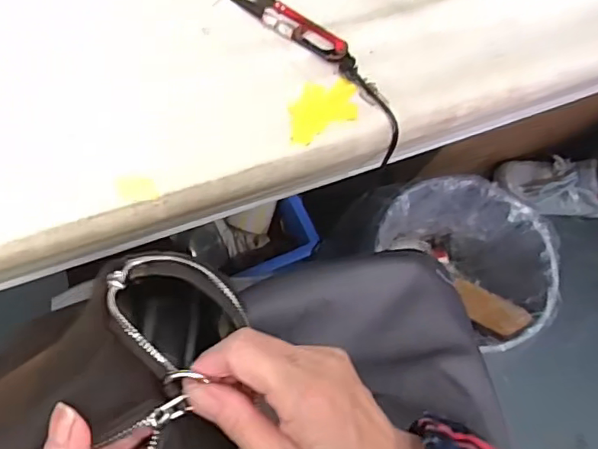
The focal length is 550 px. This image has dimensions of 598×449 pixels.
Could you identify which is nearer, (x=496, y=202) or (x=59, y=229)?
(x=59, y=229)

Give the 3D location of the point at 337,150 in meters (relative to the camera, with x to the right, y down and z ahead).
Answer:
(0.023, -0.050, 0.376)

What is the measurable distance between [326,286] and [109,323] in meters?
0.27

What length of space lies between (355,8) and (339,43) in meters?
0.04

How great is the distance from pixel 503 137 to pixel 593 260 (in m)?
0.27

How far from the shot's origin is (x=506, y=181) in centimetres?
99.2

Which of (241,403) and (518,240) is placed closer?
(241,403)

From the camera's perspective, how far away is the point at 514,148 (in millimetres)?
962

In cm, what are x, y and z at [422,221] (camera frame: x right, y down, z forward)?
(17.6, -0.6, 87.7)

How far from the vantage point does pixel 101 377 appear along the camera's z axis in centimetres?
24.3

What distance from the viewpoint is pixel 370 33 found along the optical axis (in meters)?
0.40

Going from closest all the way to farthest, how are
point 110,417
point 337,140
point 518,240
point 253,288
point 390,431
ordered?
point 110,417 < point 390,431 < point 337,140 < point 253,288 < point 518,240

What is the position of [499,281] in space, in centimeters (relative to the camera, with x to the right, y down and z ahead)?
(27.2, 7.8, 85.1)

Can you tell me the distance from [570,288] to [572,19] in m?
0.77

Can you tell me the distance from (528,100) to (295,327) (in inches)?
10.15

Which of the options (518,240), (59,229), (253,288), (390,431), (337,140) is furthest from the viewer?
(518,240)

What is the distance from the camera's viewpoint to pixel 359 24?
1.308 ft

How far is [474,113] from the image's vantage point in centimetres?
40.0

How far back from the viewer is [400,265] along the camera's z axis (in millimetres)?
532

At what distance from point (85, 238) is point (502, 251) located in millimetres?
645

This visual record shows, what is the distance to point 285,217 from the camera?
2.954 ft

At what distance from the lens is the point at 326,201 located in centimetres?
93.2

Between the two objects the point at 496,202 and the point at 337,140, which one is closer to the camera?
the point at 337,140
